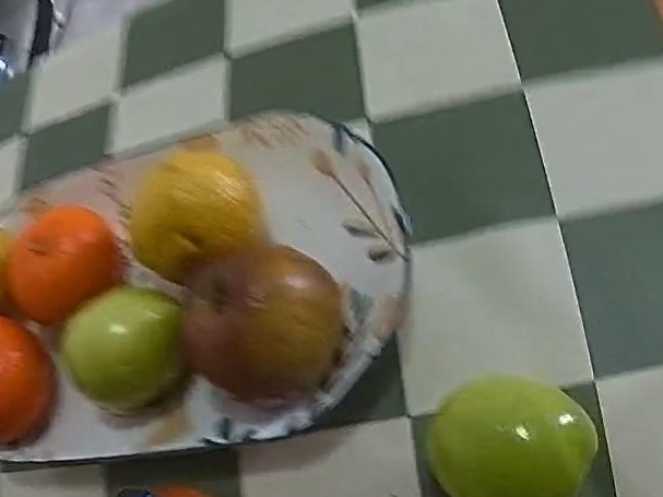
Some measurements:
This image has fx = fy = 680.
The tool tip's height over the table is 0.140 m.
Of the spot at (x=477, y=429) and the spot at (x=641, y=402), the spot at (x=477, y=429) is higher.
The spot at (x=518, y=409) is 0.042 m above the table.
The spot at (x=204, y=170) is 0.058 m above the table.
